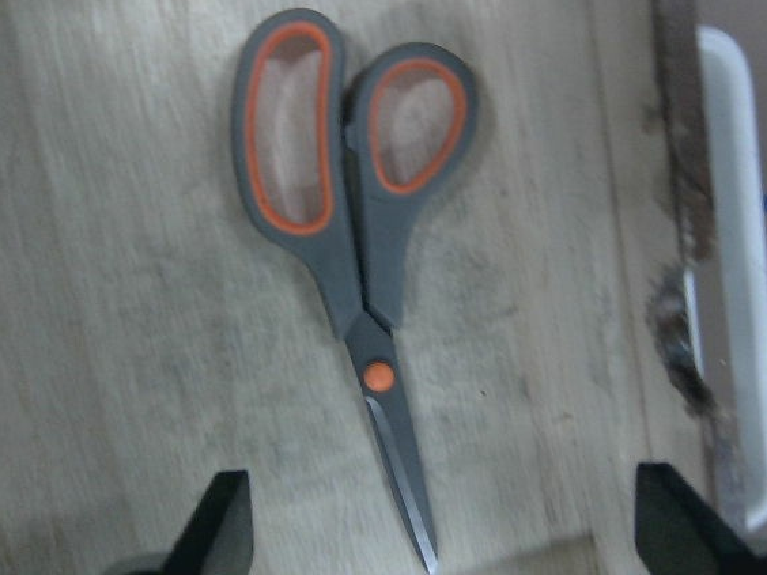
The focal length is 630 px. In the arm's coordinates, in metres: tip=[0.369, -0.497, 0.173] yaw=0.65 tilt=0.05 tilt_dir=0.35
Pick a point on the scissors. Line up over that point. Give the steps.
Scissors: at (351, 242)
Going straight down, the gripper lands at: (417, 393)
Gap right in the picture ~ -0.021 m
Gap up in the picture ~ 0.056 m
Picture right, in the arm's axes = (cos(yaw), sin(yaw)) = (cos(0.65), sin(0.65)) = (0.796, 0.605)
Picture up, in the arm's axes = (-sin(yaw), cos(yaw)) = (-0.605, 0.796)
Move = gap right * picture right + gap up * picture up = -0.021 * (0.796, 0.605) + 0.056 * (-0.605, 0.796) = (-0.051, 0.032) m
Goal = tip + move = (0.369, -0.497) + (-0.051, 0.032) = (0.318, -0.465) m
Distance to move = sqrt((-0.051)**2 + 0.032**2) = 0.060 m
Lined up before the move (within 0.02 m)? 0.060 >= 0.02, so no
